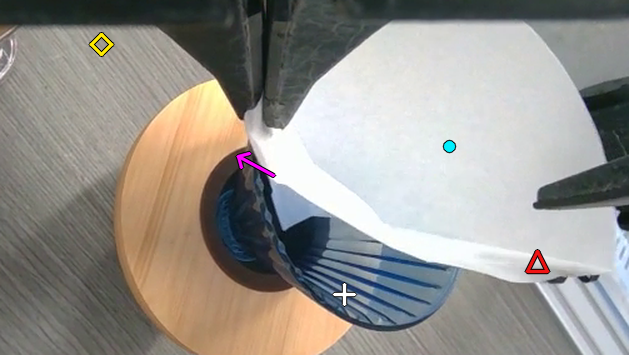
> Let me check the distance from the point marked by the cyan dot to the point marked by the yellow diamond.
Approximately 8.4 inches.
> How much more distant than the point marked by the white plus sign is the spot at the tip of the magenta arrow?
The gap is 1.2 inches.
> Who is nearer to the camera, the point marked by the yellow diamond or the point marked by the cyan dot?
Pretty sure it's the point marked by the cyan dot.
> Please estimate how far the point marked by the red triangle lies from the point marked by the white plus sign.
My estimate is 2.4 inches.
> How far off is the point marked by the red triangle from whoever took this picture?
The point marked by the red triangle sits about 6.4 inches away.
